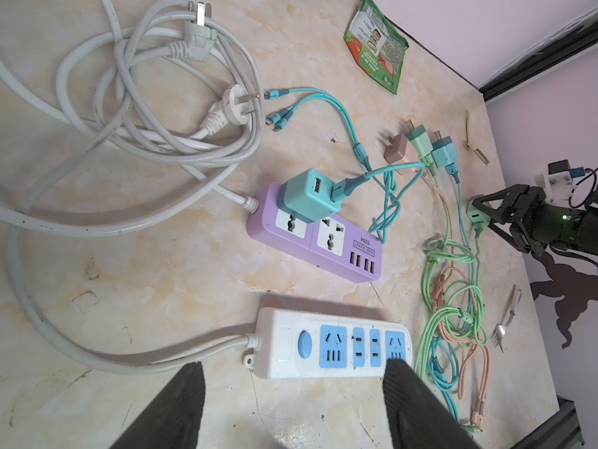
1. farther from camera: the purple strip near column 314, row 238 than the packet near column 376, row 43? Answer yes or no.
No.
2. distance camera the fork near column 501, row 332
In centimetres, please. Number only.
52.0
3. If you measured straight from pixel column 255, row 241 to the purple strip near column 314, row 238 with a ruler, what would you get? In centimetres, please. Number only.
5.8
4. How far does pixel column 233, row 184 lie from the point of view of this shot? In centimetres, please. Number only.
27.7
5. Guess how far pixel column 255, row 241 is from the lens. In centimetres, please. Number only.
27.7
6. Guess how far pixel column 260, row 129 is from the lens. In centimetres, please. Number only.
26.4
